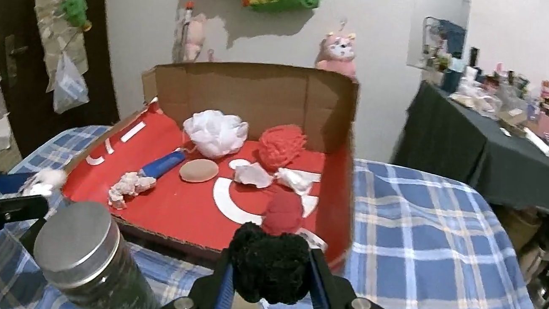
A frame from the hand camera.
### If a vertical line swept across the image from right to left, which would it hit last: the black fuzzy scrunchie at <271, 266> or the metal lid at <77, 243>? Return JSON.
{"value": "the metal lid"}

### Suppose the black fuzzy scrunchie stays put and the metal lid gets nudged toward it. Seen from the camera, does the metal lid slide left or right? Return JSON.
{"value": "right"}

### With col = 1 - int(2 * x / width), which index would the blue plaid cloth at <432, 249> get, column 0 or column 1? Return JSON.
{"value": "column 0"}

